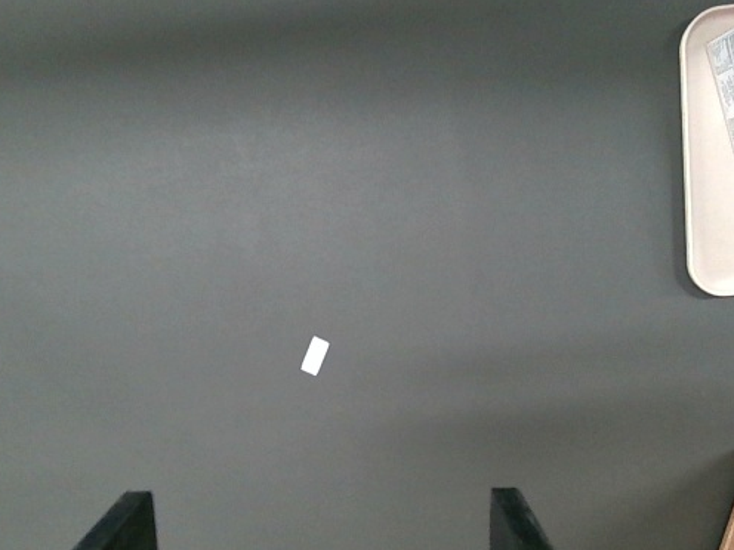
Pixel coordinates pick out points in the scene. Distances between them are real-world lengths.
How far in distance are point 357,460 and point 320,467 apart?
0.04 metres

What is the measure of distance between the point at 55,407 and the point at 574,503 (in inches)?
21.21

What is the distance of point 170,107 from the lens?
1.818ft

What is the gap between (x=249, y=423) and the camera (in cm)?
57.2

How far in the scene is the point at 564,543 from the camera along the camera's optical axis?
0.58 metres

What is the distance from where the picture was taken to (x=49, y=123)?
55.7cm

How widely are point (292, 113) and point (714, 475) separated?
0.55 m

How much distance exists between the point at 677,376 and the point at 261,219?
1.421 ft

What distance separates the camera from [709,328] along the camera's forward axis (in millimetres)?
552

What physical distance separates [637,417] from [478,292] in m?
0.20

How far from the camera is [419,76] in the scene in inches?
21.54

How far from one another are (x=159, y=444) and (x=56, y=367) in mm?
129

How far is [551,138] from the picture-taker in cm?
54.7

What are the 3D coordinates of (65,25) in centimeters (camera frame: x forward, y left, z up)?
(55.1, 28.4, 23.5)

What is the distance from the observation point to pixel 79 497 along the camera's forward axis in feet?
1.91

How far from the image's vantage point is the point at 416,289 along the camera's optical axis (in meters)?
0.56

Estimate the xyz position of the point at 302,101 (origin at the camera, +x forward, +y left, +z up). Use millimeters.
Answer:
(551, 61, 164)

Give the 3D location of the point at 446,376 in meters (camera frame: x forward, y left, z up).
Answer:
(0.563, -0.078, -0.100)
